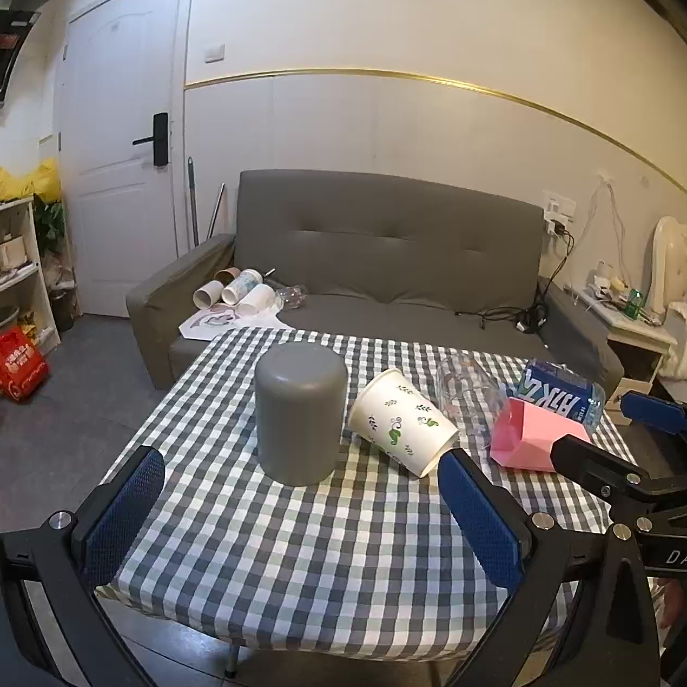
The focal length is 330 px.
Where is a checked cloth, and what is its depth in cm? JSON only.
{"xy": [359, 562], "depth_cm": 20.1}
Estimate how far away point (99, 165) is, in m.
1.279
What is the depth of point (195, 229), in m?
1.256
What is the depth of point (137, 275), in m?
1.544
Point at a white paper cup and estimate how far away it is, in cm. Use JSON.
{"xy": [392, 415], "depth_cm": 26.2}
